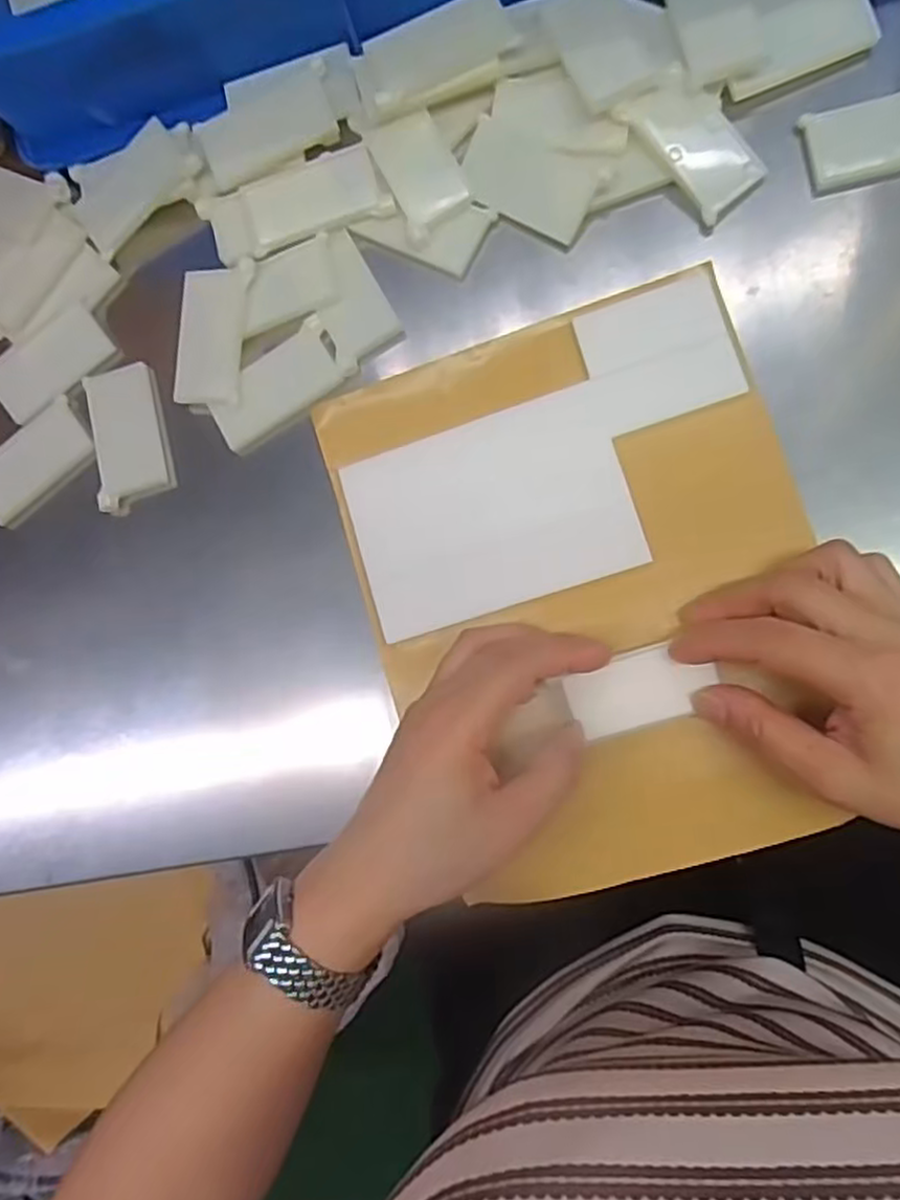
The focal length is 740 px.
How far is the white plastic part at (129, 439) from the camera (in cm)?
41.4
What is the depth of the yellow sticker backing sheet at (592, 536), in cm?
36.3
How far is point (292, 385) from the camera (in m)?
0.40
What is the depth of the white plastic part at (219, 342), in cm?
40.5
